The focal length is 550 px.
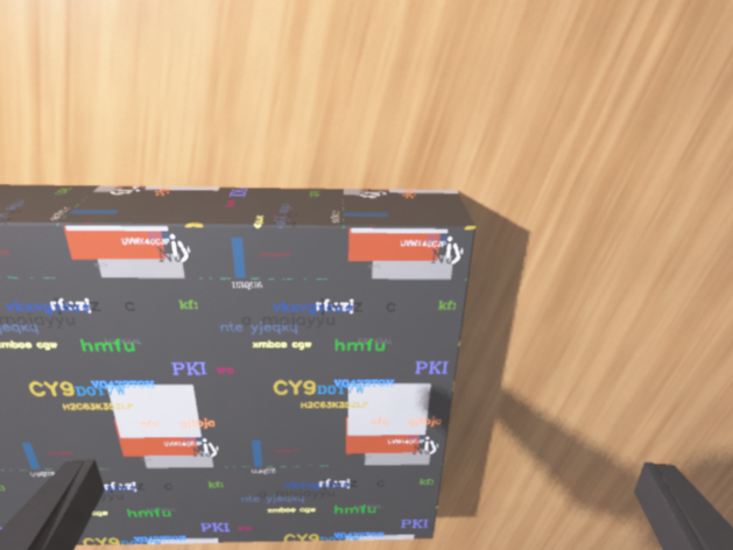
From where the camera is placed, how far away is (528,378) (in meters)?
0.284

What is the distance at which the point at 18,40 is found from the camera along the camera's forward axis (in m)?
0.198

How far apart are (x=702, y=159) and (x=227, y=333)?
0.682ft

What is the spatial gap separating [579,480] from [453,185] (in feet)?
0.669

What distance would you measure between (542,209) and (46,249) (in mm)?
196

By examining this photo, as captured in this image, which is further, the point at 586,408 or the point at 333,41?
the point at 586,408

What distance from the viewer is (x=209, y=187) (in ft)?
0.743

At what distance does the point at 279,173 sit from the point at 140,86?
0.197ft

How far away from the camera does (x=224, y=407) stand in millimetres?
234

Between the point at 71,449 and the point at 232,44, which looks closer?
the point at 232,44

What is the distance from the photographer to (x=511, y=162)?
0.228m

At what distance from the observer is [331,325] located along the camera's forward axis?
21.6 centimetres

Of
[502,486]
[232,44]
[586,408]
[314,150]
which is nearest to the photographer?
[232,44]

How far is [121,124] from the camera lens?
0.214 m

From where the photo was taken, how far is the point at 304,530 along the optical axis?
0.276m

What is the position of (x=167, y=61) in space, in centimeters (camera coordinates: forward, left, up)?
(20.3, 7.4, 7.9)

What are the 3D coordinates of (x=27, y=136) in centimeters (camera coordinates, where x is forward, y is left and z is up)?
(21.4, 13.2, 5.4)
